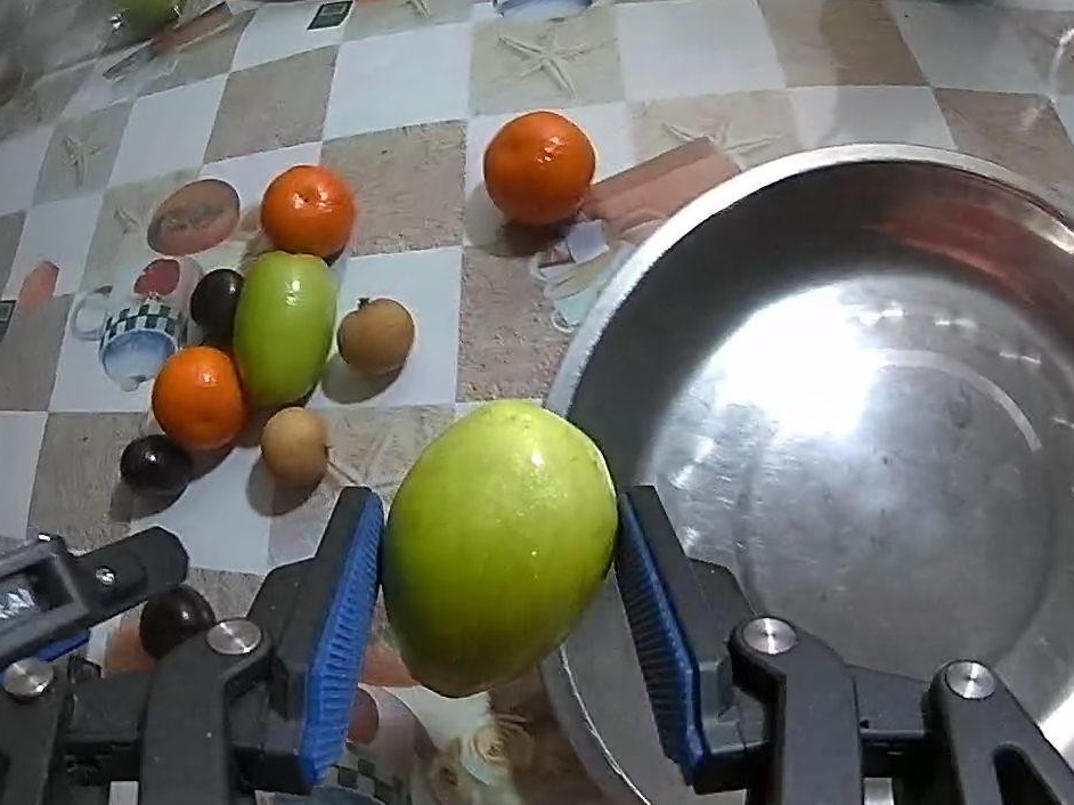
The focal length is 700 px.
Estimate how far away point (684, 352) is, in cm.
21.8
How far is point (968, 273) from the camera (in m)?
0.205
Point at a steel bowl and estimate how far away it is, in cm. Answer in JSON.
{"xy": [949, 455], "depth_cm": 18.9}
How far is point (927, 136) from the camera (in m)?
0.234
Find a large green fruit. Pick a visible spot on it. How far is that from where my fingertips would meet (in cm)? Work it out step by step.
Where the fingertips would meet: at (497, 520), depth ≈ 12.9 cm
Large green fruit: at (499, 545), depth ≈ 10.4 cm
Ahead = object depth - fingertip depth = 10.4 - 12.9 = -2.5 cm
Right of the fingertips ≈ 0.0 cm
Down from the fingertips ≈ -0.3 cm
Total distance = √(ahead² + right² + down²) = √((-2.5)² + 0.0² + (-0.3)²) = 2.5 cm
